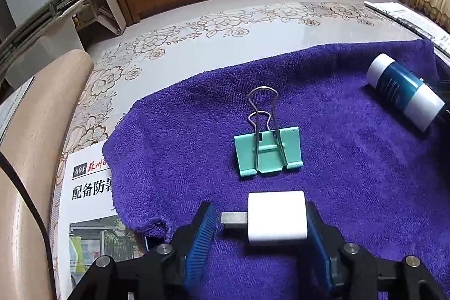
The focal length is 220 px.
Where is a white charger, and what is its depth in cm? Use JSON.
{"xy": [275, 216], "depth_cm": 9.9}
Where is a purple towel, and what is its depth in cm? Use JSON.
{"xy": [433, 196], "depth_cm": 12.3}
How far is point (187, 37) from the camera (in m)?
0.26
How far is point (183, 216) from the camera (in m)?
0.12
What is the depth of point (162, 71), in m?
0.22
